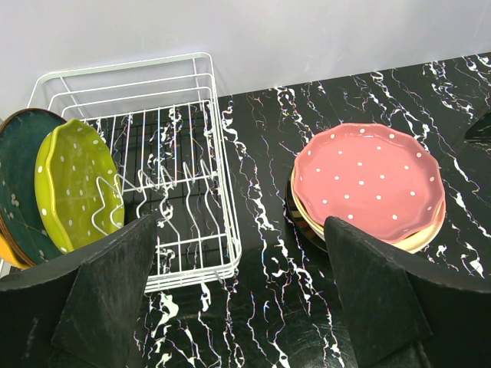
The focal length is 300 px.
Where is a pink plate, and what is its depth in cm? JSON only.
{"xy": [369, 175], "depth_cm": 42.6}
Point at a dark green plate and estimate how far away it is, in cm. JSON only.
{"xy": [24, 129], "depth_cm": 34.2}
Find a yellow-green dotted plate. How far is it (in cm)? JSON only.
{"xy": [74, 156], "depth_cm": 38.4}
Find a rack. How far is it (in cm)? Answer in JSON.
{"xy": [159, 126], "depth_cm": 60.1}
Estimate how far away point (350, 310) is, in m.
0.115
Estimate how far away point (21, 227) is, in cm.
32.1
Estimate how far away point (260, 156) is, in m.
0.551
